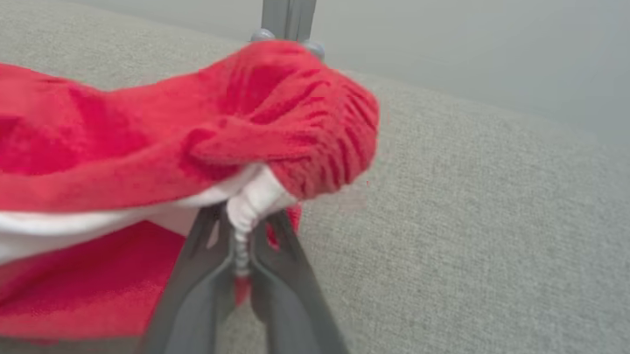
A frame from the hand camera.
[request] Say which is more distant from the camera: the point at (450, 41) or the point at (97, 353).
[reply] The point at (450, 41)
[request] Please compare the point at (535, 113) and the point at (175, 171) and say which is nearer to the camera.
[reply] The point at (175, 171)
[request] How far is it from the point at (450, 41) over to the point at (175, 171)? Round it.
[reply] Around 56 centimetres
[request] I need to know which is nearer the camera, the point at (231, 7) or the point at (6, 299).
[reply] The point at (6, 299)
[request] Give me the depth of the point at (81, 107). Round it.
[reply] Around 15 centimetres
